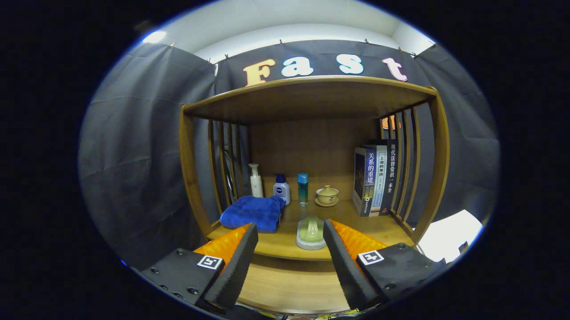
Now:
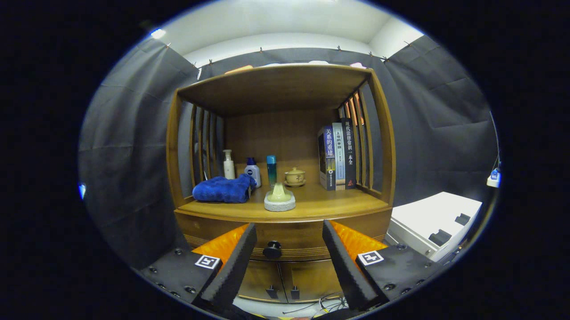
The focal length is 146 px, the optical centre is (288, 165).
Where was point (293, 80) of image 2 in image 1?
[334, 93]
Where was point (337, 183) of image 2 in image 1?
[372, 210]
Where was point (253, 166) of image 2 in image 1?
[282, 183]
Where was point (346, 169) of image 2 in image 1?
[384, 197]
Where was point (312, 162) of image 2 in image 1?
[347, 178]
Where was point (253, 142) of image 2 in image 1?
[282, 154]
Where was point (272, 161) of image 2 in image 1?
[303, 180]
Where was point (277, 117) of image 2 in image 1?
[309, 126]
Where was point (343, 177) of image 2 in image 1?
[379, 204]
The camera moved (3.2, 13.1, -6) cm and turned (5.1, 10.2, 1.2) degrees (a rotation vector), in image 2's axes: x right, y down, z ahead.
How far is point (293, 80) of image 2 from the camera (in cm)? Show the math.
In image 1: (334, 93)
Lens distortion: too large to triangulate
Depth ≈ 36.5 cm
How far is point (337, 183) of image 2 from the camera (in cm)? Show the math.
In image 1: (372, 210)
Lens distortion: too large to triangulate
Depth ≈ 48.9 cm
